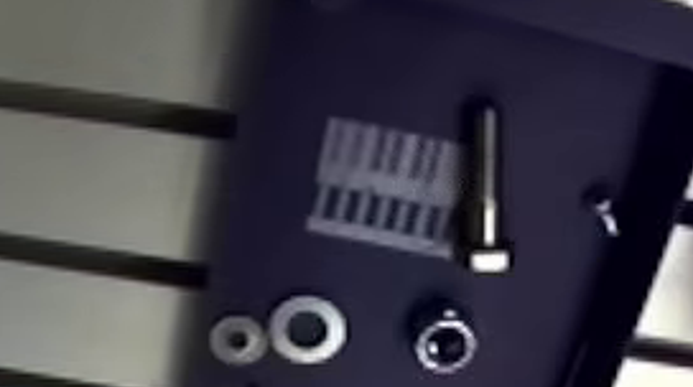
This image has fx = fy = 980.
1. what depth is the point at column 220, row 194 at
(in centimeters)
~29.3 centimeters
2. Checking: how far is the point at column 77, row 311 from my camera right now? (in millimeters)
~305 millimeters
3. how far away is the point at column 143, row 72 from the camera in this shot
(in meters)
~0.278 meters
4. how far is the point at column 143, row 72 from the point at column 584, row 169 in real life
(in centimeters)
~13.2 centimeters
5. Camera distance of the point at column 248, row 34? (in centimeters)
~27.6 centimeters
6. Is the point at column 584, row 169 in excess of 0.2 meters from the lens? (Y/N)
Y
